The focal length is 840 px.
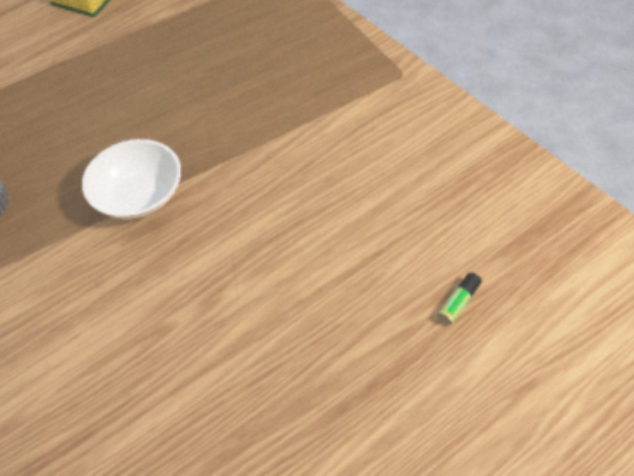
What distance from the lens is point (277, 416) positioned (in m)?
0.67

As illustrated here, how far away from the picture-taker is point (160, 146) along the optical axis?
0.81 metres

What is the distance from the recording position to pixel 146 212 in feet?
2.52

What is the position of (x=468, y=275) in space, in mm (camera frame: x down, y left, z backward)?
(32, -128, -727)

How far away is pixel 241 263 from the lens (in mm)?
762

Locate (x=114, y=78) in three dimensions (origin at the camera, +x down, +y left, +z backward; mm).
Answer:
(-178, 226, -918)

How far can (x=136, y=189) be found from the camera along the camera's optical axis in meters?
0.81

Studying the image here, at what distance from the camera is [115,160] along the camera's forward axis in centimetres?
82.0

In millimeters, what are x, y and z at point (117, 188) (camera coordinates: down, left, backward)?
(-49, 196, -817)

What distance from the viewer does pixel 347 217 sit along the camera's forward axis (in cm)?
78.7

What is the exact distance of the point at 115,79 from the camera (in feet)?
3.00

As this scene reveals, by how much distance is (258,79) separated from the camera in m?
0.90
